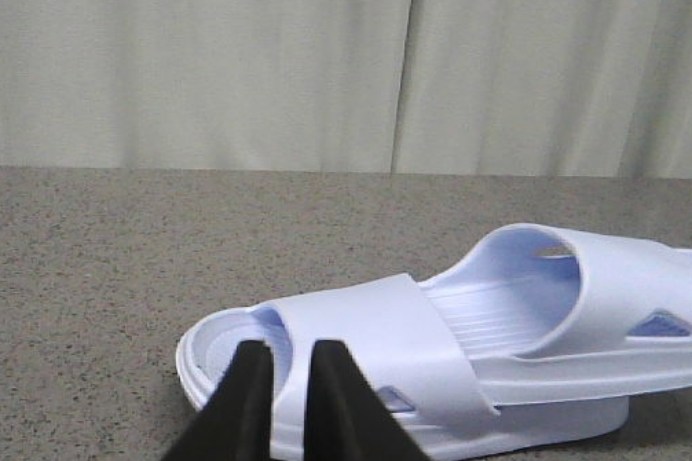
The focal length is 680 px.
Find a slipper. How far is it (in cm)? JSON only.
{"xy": [523, 347], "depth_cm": 31.8}
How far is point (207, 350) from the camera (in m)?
0.318
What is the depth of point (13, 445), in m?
0.301
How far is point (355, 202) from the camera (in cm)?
58.9
